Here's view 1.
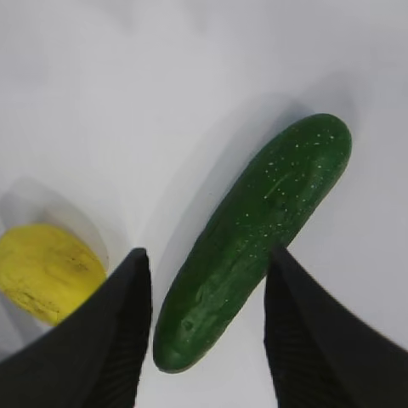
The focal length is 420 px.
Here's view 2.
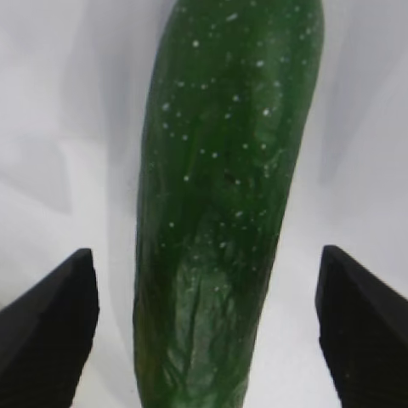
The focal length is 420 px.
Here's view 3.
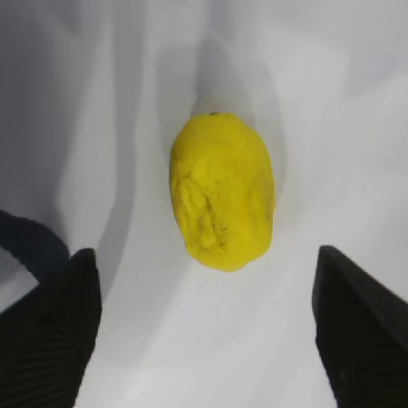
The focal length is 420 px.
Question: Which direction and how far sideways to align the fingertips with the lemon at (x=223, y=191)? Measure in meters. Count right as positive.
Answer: 0.009

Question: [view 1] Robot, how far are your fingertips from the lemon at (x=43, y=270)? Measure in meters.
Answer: 0.136

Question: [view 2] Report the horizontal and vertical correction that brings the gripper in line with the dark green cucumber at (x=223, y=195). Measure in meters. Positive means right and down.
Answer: 0.005, -0.029

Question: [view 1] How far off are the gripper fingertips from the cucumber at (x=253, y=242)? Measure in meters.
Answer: 0.103

